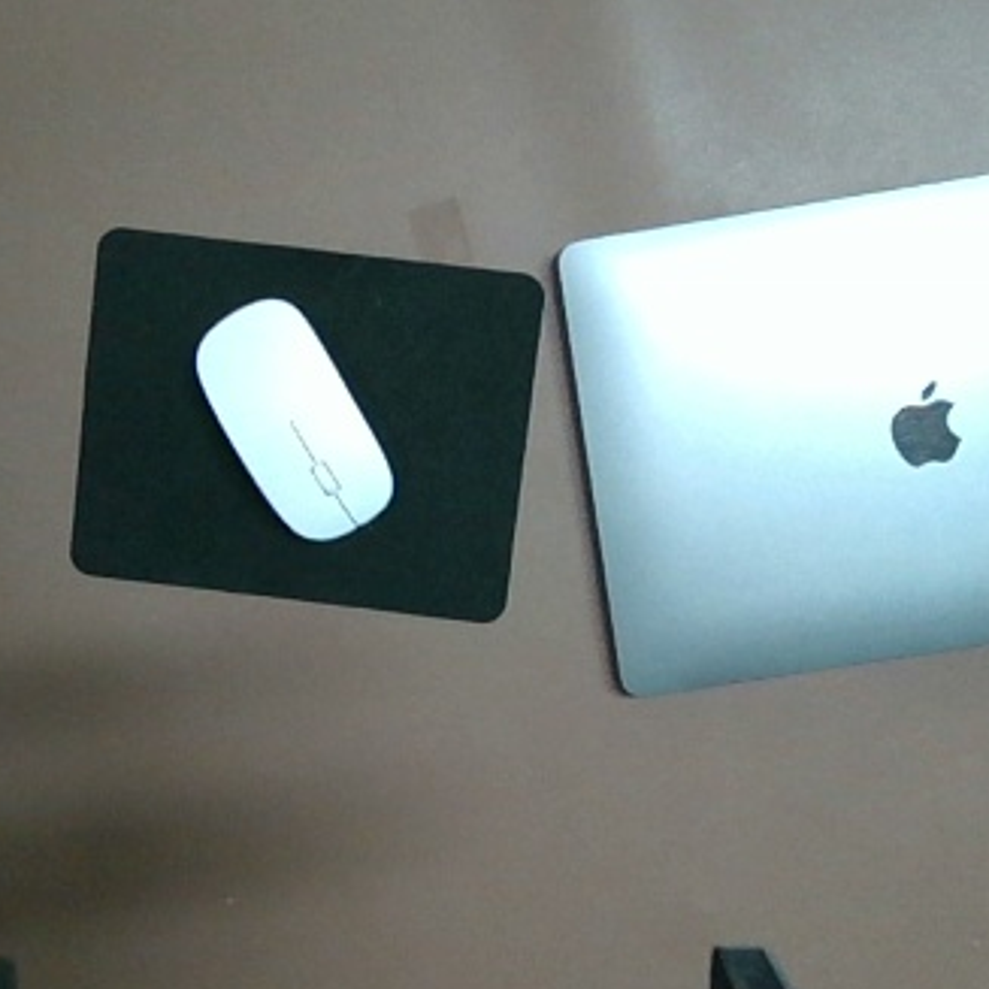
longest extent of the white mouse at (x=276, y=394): 11.0 cm
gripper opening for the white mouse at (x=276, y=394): 5.6 cm
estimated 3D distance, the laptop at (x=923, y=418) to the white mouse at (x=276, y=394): 29.1 cm
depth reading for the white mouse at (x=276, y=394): 51.9 cm
